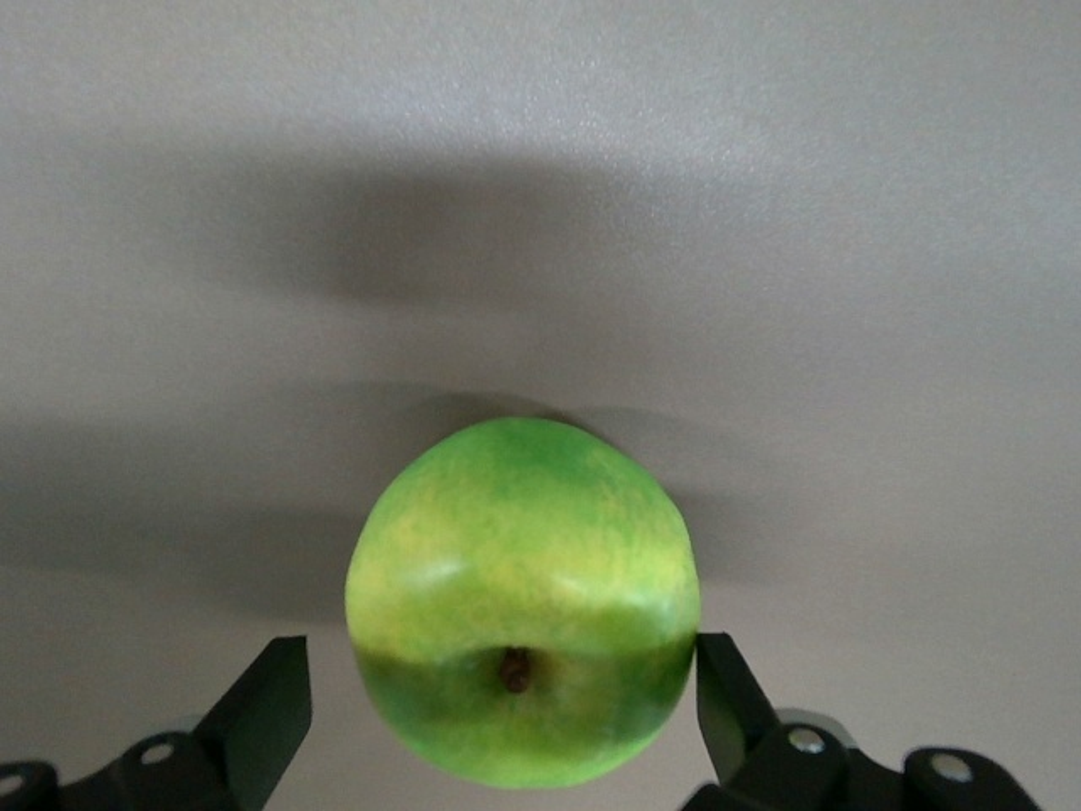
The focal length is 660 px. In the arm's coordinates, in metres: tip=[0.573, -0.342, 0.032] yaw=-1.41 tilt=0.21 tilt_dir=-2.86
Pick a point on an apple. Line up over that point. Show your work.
Apple: pixel (524, 607)
Spot straight below the gripper: (501, 646)
Gap right in the picture ≈ 0.006 m
Gap up in the picture ≈ 0.032 m
Picture right, in the arm's axes = (cos(yaw), sin(yaw)) = (cos(-1.41), sin(-1.41)) = (0.160, -0.987)
Picture up, in the arm's axes = (-sin(yaw), cos(yaw)) = (0.987, 0.160)
Move = gap right · picture right + gap up · picture up = 0.006 · (0.160, -0.987) + 0.032 · (0.987, 0.160) = (0.033, -0.001) m
New position = tip + move = (0.573, -0.342) + (0.033, -0.001) = (0.606, -0.343) m
Length of the move = √(0.033² + (-0.001)²) = 0.033 m
Lined up before the move (within 0.02 m)? 0.033 ≥ 0.02, so no
